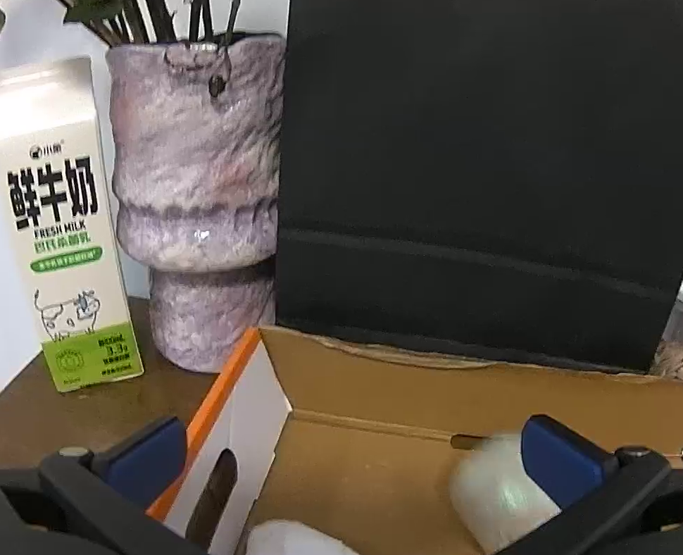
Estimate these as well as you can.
Q1. Estimate, in the real 3D scene, the distance from the milk carton @ [60, 223] to the white tissue pack @ [299, 544]. Round it. Don't use digits.
A1. twenty-four centimetres

Q2. What's the camera's distance to the black paper bag @ [500, 160]? Round it. Don't use digits.
A2. twenty-seven centimetres

Q3. Please compare the white tissue pack @ [299, 544] and the milk carton @ [60, 223] and say which is nearer to the camera.
A3. the white tissue pack

